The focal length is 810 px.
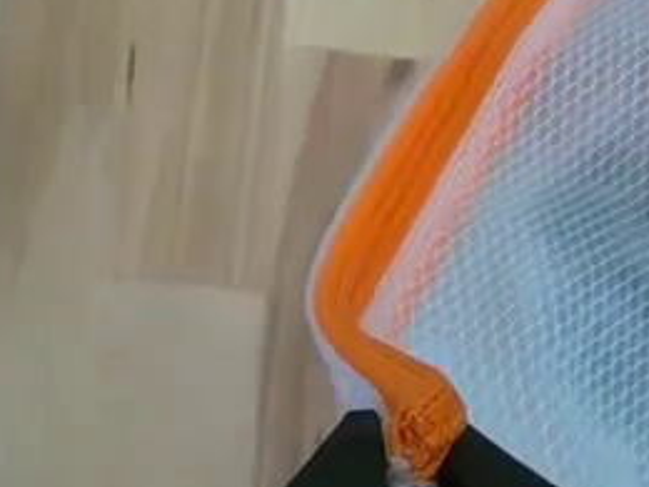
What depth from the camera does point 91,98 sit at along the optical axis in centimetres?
21.8

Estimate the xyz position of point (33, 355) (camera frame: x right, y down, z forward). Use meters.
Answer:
(-0.070, 0.027, 0.194)

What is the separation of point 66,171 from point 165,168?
0.025 m

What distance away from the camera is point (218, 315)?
20.5 cm

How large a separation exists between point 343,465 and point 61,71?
167 mm

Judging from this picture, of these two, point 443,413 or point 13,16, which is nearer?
point 443,413

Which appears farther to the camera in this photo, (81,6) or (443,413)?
(81,6)

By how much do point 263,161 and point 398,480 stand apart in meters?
0.143

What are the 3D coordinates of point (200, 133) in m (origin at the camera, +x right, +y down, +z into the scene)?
(-0.033, -0.029, 0.219)

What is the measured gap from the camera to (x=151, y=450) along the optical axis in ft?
0.629

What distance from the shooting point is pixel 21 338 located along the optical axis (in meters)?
0.195

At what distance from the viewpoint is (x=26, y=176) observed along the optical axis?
0.682ft

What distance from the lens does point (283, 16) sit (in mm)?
235

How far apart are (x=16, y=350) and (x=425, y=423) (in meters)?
0.133

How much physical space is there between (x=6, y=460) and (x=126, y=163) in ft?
0.261

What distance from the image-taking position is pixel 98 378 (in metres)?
0.195

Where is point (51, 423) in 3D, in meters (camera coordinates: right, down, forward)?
(-0.065, 0.043, 0.190)

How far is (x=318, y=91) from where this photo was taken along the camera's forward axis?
9.01 inches

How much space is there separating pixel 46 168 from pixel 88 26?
0.042 metres

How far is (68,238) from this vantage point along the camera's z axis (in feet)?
0.670
